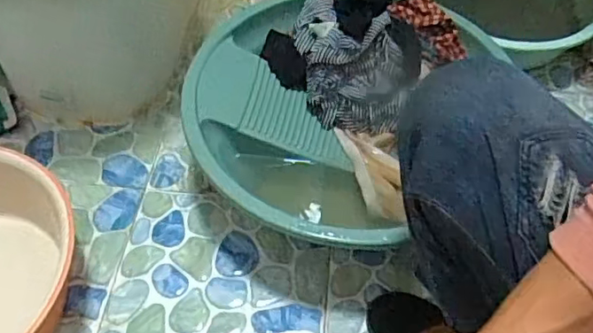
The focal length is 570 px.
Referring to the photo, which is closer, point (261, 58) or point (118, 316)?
point (118, 316)

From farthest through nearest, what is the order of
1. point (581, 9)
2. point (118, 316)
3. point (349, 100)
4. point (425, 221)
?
point (581, 9), point (349, 100), point (118, 316), point (425, 221)

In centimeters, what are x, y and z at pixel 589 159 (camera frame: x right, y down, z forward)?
(22.7, -0.5, 43.1)

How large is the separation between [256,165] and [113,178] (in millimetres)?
252

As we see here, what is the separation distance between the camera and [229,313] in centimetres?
79.3

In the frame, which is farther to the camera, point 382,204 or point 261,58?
point 261,58

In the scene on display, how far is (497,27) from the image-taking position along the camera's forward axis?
50.57 inches

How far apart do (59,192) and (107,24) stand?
0.42m

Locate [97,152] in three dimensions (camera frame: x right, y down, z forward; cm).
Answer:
(-34.1, -2.4, 98.2)

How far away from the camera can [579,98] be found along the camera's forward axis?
42.77 inches

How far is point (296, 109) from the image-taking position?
0.89 meters

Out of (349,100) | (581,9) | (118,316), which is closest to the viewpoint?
(118,316)

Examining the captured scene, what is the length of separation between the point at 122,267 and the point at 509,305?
1.936 feet

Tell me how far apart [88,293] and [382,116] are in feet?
1.64

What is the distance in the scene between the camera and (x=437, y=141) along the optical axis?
446 millimetres

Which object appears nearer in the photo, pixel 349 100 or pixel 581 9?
pixel 349 100

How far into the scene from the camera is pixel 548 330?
0.37 m

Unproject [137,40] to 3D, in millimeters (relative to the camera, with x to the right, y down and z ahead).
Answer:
(-314, -251, 1121)

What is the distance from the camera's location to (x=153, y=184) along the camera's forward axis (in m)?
0.92

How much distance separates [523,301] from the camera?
1.274ft

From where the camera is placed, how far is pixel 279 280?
82.3 cm

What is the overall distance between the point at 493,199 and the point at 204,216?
1.798 ft

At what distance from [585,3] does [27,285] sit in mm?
1228
